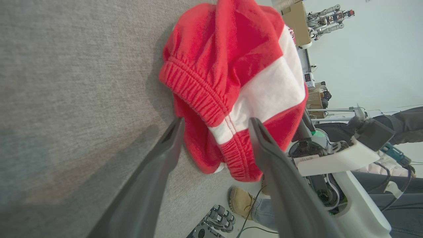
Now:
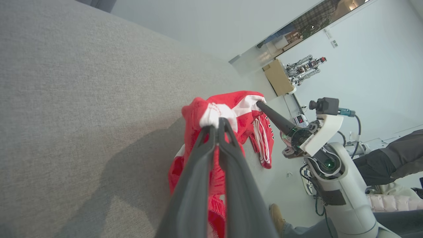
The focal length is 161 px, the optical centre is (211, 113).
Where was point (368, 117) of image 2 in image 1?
[377, 87]
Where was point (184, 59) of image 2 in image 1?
out of view
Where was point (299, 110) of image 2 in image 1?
[308, 69]
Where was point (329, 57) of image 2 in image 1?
[358, 11]
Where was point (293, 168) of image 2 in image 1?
hidden
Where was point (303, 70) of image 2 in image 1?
[325, 23]
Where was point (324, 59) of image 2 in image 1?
[352, 12]
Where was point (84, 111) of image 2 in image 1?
out of view
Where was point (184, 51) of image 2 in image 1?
out of view
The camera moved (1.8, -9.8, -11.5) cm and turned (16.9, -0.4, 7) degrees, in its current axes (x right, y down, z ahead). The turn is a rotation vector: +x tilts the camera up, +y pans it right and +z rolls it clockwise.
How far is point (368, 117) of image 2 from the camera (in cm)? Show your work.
In image 1: (377, 87)
Lens distortion: too large to triangulate
Depth by eye ~ 311.1 cm
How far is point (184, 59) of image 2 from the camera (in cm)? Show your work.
In image 1: out of view, so can't triangulate
Depth by eye ~ 40.6 cm
